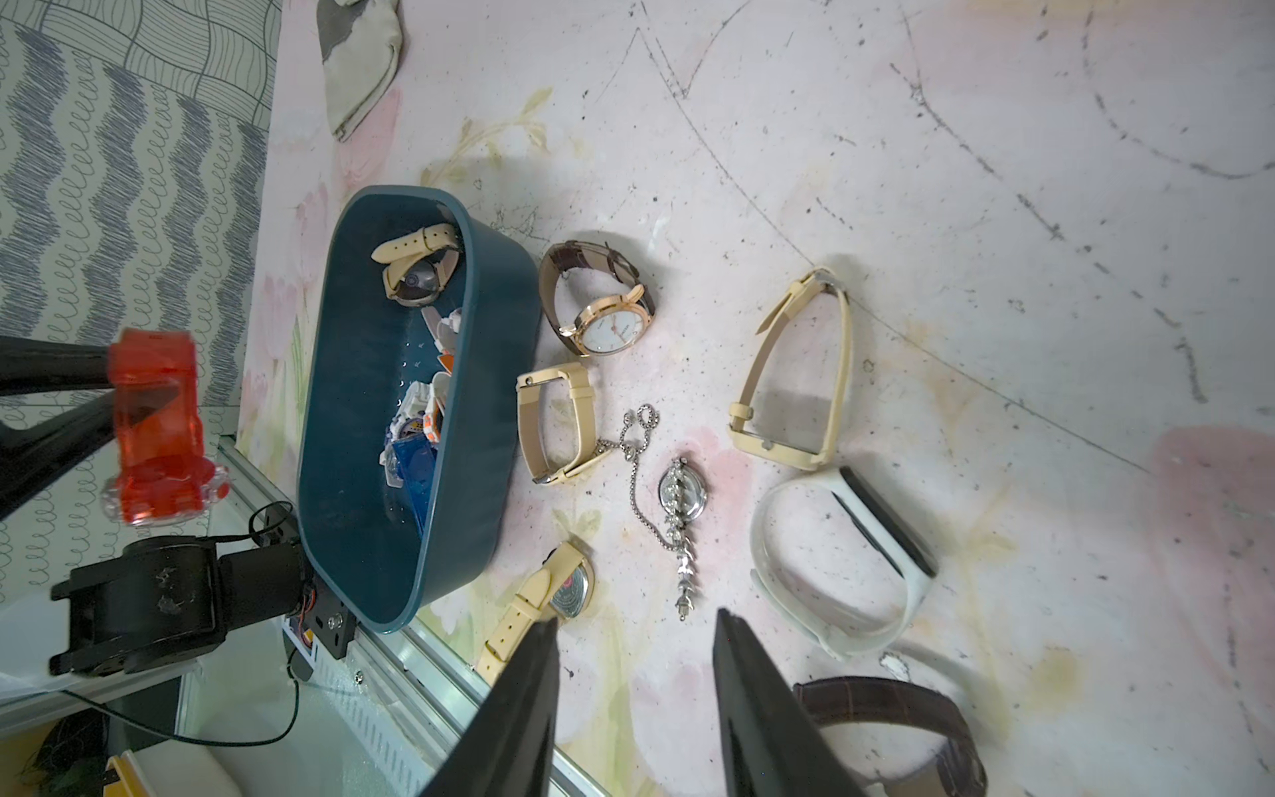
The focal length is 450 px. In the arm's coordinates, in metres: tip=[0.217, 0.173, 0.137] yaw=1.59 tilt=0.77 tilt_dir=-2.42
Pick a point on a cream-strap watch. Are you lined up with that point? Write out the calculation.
Cream-strap watch: pixel (817, 283)
Where the gripper would land if it went straight down: (782, 535)
Error right in the image ≈ 0.021 m
Error up in the image ≈ 0.100 m
Image right, in the arm's axes = (cos(yaw), sin(yaw)) = (cos(1.59), sin(1.59)) = (-0.019, 1.000)
Image up, in the arm's axes = (-sin(yaw), cos(yaw)) = (-1.000, -0.019)
Move = error right × image right + error up × image up = 0.021 × (-0.019, 1.000) + 0.100 × (-1.000, -0.019) = (-0.100, 0.019) m
Goal = tip + move = (0.217, 0.173) + (-0.100, 0.019) = (0.117, 0.192) m
Length of the move = √((-0.100)² + 0.019²) = 0.102 m
Lined up (within 0.02 m)? 0.102 ≥ 0.02, so no
